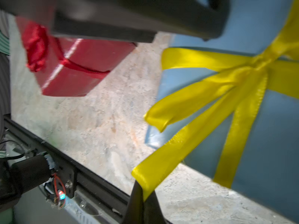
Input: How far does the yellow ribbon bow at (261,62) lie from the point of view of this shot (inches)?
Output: 2.8 in
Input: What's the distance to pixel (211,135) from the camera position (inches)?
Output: 3.2 in
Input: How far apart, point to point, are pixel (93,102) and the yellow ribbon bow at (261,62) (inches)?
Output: 9.2 in
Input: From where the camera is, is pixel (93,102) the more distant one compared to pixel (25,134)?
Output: no
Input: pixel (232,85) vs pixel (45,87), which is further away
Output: pixel (45,87)
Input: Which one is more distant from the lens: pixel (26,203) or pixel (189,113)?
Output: pixel (26,203)
